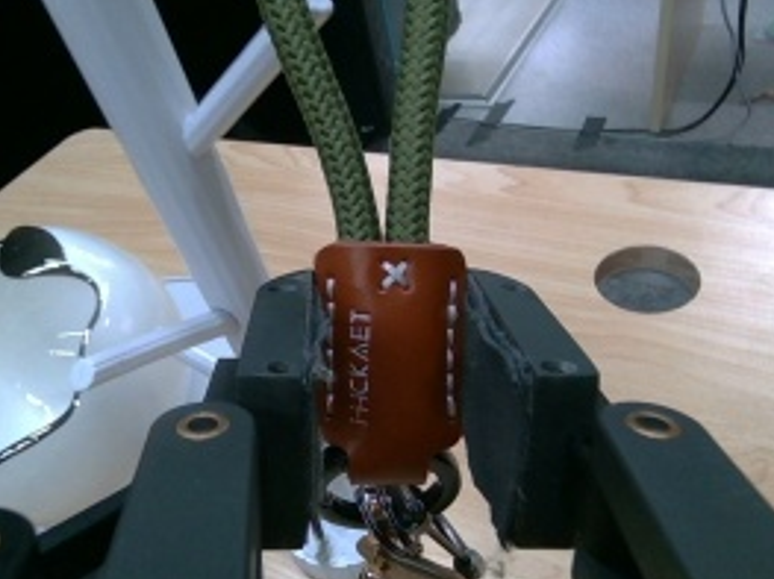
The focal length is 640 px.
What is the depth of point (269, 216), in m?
0.45
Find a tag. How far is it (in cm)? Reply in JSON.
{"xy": [392, 286], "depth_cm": 9.4}
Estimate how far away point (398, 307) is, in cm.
9.4
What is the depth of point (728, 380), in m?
0.28
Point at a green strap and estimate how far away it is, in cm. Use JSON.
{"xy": [304, 42], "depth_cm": 10.0}
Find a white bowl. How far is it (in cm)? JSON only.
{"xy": [19, 445], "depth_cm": 23.1}
